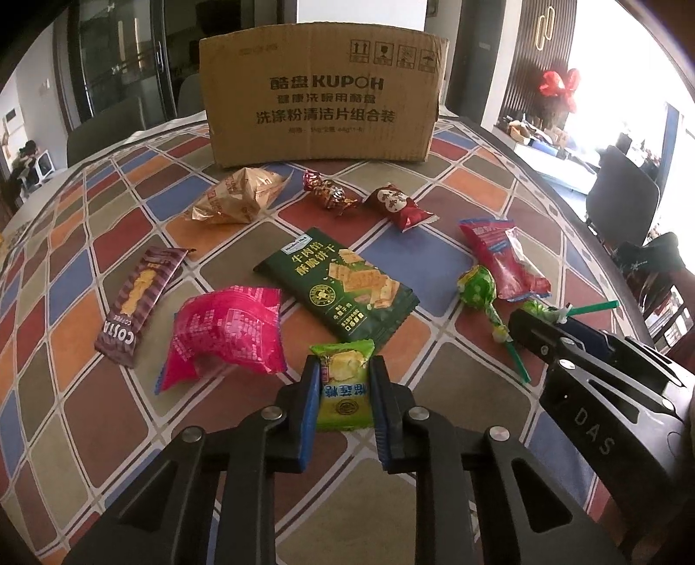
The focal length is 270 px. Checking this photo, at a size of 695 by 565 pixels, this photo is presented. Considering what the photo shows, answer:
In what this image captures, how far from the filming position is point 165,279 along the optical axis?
146 mm

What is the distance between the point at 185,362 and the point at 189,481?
7.0cm

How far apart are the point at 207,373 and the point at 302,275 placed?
0.247 feet

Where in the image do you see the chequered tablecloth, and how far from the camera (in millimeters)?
(435, 270), 171 millimeters

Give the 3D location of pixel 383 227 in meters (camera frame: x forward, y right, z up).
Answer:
(0.194, 0.029, 0.051)

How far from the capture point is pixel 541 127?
155.6cm

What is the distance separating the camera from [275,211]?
20.2 centimetres

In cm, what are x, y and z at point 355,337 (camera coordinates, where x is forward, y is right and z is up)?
(13.2, 0.6, -2.1)

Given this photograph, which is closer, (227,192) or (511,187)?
(227,192)

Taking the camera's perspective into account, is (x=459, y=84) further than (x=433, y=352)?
Yes

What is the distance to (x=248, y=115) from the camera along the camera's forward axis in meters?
0.198

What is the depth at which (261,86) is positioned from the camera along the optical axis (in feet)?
0.578

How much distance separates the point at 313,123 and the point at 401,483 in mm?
280

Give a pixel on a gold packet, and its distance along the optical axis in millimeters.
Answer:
[239, 196], 168 millimeters

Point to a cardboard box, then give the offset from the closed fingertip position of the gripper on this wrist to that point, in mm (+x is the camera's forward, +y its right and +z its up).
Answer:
(322,96), offset (63, -20, 216)

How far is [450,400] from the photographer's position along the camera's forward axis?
4.71 inches

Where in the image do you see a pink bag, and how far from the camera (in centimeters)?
[226, 330], 10.4 centimeters

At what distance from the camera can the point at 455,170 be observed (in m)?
0.269

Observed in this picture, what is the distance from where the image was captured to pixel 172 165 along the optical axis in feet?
0.892

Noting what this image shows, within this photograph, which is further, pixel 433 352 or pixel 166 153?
pixel 166 153

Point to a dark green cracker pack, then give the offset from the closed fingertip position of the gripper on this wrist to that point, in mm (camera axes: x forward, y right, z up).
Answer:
(343, 287), offset (15, 0, 39)

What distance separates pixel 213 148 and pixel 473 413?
12.06 inches

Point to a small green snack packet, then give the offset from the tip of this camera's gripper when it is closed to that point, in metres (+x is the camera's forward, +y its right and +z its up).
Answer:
[345,391], offset (-0.019, 0.001, -0.007)
